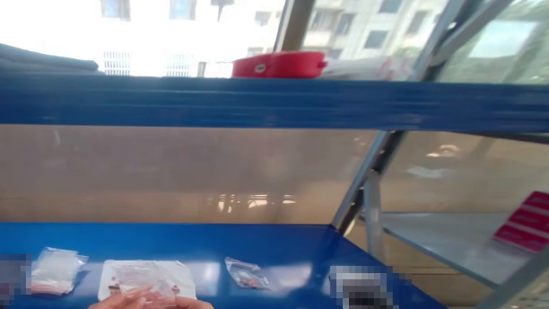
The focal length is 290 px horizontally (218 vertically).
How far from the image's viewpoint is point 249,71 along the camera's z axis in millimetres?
333

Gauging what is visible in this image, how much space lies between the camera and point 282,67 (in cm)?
31.7

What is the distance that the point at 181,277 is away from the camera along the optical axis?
475 millimetres

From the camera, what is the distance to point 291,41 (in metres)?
0.91

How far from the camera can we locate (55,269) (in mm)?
363

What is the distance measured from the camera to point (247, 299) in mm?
929

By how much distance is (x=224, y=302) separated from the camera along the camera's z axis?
2.951 feet

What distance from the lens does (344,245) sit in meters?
0.89

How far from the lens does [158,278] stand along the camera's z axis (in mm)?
448
